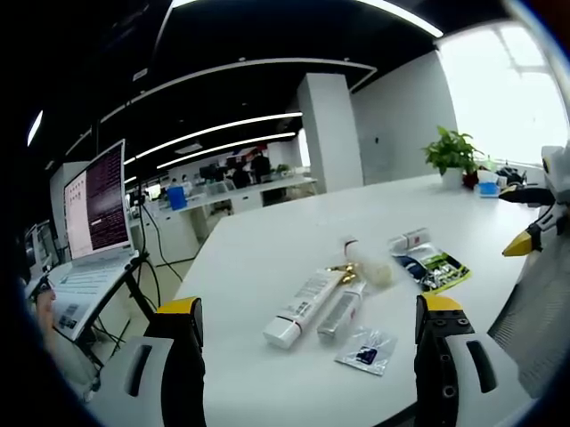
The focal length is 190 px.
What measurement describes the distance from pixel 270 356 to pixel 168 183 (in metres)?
6.106

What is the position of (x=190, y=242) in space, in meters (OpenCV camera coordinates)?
(-1.625, 0.329, 2.325)

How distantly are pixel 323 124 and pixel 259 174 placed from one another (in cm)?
192.9

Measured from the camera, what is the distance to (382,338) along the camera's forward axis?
0.192 metres

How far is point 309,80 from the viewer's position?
235.7cm

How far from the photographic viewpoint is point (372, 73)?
241.6 cm

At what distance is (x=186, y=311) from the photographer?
0.077 metres

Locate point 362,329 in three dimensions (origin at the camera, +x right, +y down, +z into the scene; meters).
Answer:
(0.079, 0.151, 0.217)

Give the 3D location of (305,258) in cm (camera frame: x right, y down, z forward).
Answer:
(0.2, 9.5, 45.0)

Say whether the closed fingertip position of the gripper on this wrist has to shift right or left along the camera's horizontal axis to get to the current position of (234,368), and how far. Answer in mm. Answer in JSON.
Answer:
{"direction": "left", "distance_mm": 88}

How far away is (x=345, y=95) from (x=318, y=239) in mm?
2962

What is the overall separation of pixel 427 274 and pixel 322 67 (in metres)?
3.183

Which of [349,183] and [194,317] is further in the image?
[349,183]

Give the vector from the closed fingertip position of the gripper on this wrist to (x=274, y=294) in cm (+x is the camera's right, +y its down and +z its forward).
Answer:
(-5.2, 9.1, 20.6)

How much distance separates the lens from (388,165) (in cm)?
302.7

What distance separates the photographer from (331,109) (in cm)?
258.2

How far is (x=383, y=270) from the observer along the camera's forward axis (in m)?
0.299

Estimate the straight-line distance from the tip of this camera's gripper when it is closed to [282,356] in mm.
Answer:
147

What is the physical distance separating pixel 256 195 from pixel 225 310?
2177mm

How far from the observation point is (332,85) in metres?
2.462

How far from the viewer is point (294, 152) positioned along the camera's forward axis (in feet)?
16.814

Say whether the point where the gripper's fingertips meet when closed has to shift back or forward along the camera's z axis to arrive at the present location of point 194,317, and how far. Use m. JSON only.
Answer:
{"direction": "back", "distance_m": 0.047}

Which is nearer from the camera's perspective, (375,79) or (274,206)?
(274,206)

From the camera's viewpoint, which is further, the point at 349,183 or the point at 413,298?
the point at 349,183

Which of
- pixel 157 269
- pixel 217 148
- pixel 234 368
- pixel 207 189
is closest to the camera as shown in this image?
pixel 234 368

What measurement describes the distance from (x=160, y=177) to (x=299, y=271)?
6.129 m

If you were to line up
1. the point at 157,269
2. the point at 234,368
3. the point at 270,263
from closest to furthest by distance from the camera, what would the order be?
1. the point at 234,368
2. the point at 270,263
3. the point at 157,269
